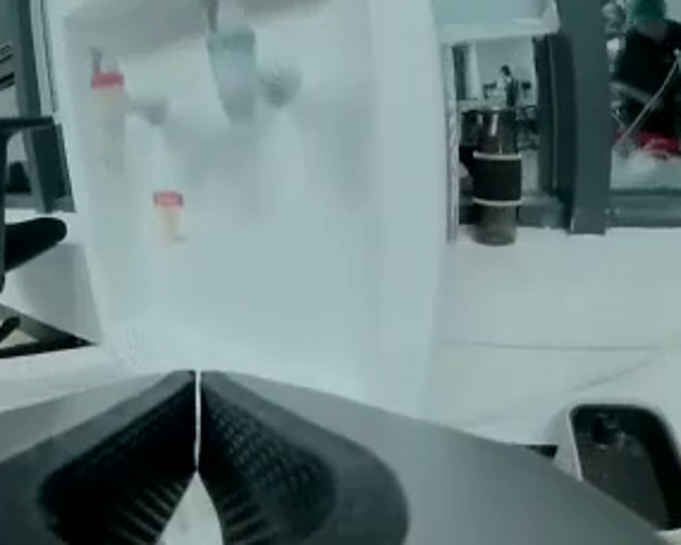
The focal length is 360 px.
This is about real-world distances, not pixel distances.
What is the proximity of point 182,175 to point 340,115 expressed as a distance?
0.414 feet

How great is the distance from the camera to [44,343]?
819mm

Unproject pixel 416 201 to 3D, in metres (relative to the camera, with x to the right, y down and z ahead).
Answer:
(0.034, -0.030, 0.164)

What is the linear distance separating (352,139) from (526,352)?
0.506 meters

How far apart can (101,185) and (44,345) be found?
0.885 meters

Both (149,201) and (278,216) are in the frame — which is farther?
(149,201)

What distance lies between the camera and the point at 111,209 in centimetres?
26.0

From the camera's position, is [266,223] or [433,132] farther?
[266,223]

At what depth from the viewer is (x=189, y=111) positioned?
214mm

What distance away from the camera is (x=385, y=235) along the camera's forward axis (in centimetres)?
17.5

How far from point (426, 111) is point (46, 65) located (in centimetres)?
144.1

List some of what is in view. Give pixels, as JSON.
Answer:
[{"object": "small black bin", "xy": [632, 462]}]

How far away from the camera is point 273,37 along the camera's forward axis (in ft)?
0.584

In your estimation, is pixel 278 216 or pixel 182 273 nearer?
pixel 278 216

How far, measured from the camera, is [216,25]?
13.5 centimetres

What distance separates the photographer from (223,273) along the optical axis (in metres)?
0.254

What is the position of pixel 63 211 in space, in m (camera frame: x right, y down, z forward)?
(-1.014, -0.189, 1.065)

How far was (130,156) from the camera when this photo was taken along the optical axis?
0.808 feet
